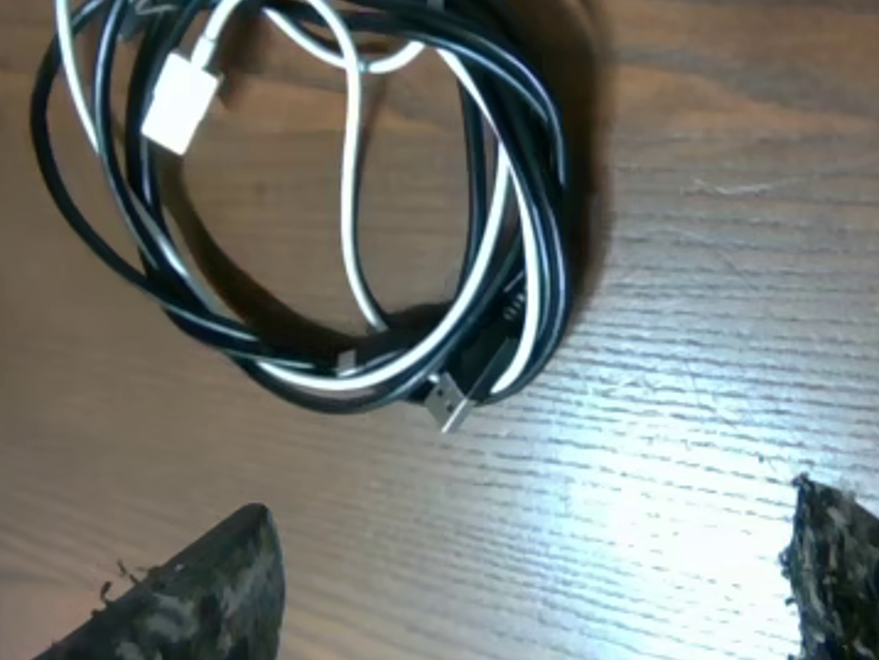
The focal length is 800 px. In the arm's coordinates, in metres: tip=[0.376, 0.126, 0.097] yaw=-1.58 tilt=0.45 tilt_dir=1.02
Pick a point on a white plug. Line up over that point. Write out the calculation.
White plug: at (187, 87)
Going straight down, the gripper lands at: (689, 360)
Error right in the picture ≈ -0.134 m
Error up in the picture ≈ 0.066 m
Picture right, in the arm's axes = (cos(yaw), sin(yaw)) = (cos(-1.58), sin(-1.58)) = (-0.009, -1.000)
Picture up, in the arm's axes = (-sin(yaw), cos(yaw)) = (1.000, -0.009)
Move = error right * picture right + error up * picture up = -0.134 * (-0.009, -1.000) + 0.066 * (1.000, -0.009) = (0.067, 0.133) m
Goal = tip + move = (0.376, 0.126) + (0.067, 0.133) = (0.443, 0.259) m
Length of the move = sqrt(0.067^2 + 0.133^2) = 0.149 m
Lined up already (within 0.02 m)? 0.149 >= 0.02, so no
